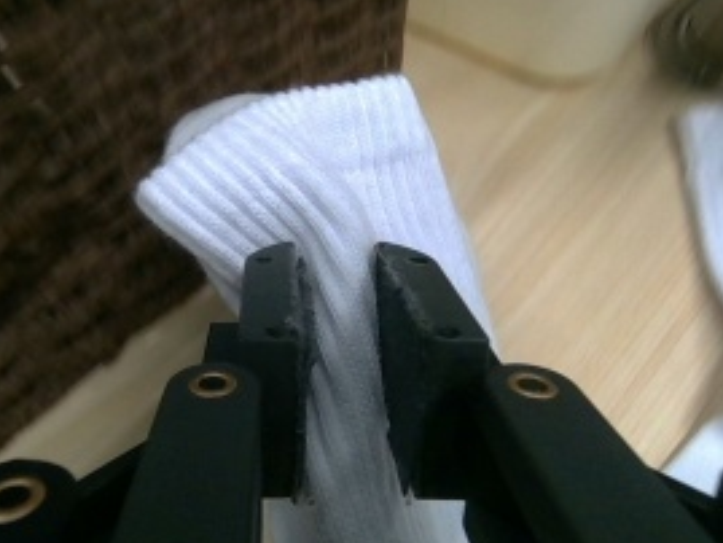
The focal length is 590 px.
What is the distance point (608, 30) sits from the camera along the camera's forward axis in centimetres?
21.3

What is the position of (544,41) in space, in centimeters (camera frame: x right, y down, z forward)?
(6.5, -8.3, 21.7)

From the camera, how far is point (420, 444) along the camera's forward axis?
8.0cm

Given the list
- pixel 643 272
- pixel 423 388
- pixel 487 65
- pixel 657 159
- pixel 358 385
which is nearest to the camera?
pixel 423 388

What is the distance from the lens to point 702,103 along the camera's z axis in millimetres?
225

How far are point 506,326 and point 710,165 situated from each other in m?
0.096

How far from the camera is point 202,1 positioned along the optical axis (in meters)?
0.115

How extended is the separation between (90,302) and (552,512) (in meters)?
0.129

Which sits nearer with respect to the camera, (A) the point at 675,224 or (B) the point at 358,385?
(B) the point at 358,385

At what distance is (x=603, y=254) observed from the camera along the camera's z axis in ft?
0.631

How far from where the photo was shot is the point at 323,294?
118 millimetres

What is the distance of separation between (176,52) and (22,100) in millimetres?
35

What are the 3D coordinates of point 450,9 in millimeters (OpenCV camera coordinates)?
(33, -101, 228)

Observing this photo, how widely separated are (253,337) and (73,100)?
64 millimetres

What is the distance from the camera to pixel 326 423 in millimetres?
105

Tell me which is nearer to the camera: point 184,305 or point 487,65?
point 184,305

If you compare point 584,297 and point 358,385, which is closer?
point 358,385

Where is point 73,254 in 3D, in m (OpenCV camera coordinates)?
(-0.071, -0.004, 0.136)

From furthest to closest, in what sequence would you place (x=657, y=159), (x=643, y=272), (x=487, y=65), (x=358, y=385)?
1. (x=487, y=65)
2. (x=657, y=159)
3. (x=643, y=272)
4. (x=358, y=385)

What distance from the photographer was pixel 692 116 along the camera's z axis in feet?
0.727

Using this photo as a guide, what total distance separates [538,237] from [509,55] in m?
0.079

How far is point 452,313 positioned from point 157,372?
0.377 ft

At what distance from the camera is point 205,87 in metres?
0.126
